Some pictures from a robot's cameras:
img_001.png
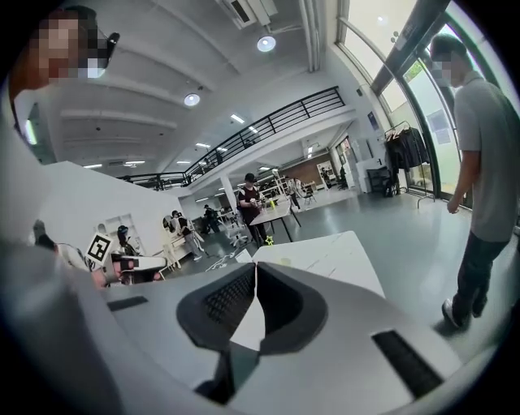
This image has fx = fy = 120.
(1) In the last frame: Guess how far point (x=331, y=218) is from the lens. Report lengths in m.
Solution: 2.71 m
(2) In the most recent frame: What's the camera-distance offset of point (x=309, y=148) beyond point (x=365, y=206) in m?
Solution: 2.46 m
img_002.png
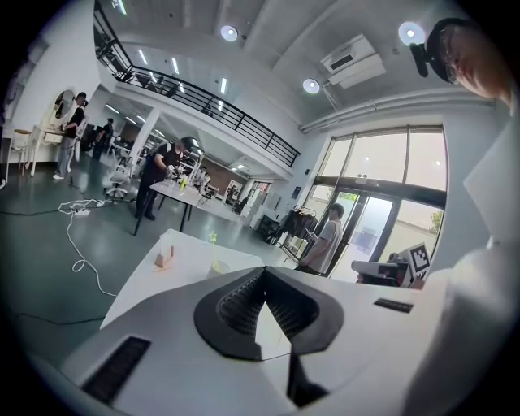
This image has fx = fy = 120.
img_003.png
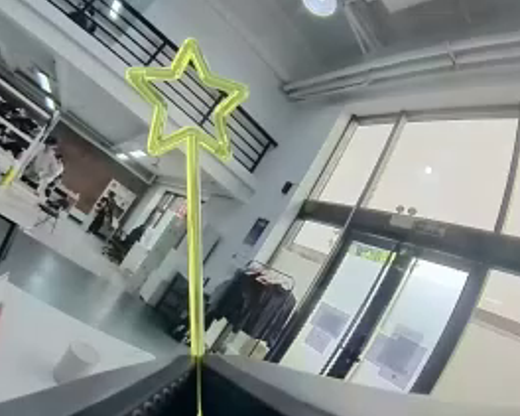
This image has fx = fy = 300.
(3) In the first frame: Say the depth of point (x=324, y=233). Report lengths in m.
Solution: 2.19 m
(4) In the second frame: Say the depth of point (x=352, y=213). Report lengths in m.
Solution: 2.49 m
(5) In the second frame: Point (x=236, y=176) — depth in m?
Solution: 6.60 m
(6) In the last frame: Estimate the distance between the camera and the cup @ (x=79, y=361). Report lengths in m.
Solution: 0.54 m
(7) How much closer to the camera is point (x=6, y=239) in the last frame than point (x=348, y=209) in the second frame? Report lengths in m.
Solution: 1.28 m
